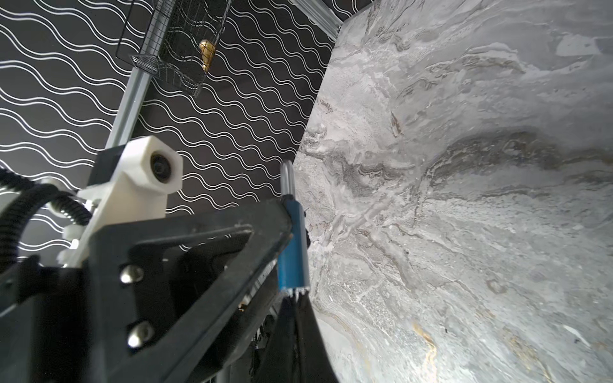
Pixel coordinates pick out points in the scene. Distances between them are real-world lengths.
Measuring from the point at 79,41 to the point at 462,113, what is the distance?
25.95 inches

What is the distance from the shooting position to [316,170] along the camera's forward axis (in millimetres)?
506

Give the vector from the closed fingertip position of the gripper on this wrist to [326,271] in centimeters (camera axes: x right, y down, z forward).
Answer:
(5.7, 9.5, 29.7)

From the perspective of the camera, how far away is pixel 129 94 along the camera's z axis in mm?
433

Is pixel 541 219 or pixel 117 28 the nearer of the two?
pixel 541 219

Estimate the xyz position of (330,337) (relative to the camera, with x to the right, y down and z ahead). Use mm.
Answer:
(55, 229, 345)

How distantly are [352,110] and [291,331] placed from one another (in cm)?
45.5

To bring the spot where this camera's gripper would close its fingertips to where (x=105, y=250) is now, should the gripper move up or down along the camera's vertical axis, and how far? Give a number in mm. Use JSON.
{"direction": "up", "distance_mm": 27}

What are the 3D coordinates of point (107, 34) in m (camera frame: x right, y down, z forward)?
(-0.372, -0.280, 0.422)

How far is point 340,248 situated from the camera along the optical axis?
380 mm

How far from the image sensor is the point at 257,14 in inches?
22.10

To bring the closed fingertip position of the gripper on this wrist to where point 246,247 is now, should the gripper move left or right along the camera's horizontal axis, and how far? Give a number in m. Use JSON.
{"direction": "left", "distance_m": 0.019}

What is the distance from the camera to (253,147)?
0.613 m

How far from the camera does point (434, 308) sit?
0.797 ft

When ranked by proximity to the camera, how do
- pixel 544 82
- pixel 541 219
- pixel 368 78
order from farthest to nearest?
pixel 368 78 > pixel 544 82 > pixel 541 219

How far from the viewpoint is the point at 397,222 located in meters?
0.307

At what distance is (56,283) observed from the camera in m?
0.079

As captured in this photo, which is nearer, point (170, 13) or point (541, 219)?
point (541, 219)

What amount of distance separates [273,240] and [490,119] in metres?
0.303

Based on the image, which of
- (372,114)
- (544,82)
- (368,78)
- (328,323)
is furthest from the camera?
(368,78)

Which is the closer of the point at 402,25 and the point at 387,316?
the point at 387,316

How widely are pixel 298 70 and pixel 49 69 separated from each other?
0.538m

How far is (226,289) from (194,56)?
573mm

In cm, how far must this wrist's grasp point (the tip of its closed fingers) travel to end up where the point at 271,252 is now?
2.9

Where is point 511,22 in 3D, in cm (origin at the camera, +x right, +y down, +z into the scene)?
(26.3, -18.6, 26.1)

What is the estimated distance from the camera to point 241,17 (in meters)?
0.544

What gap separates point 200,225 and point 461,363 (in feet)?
0.922
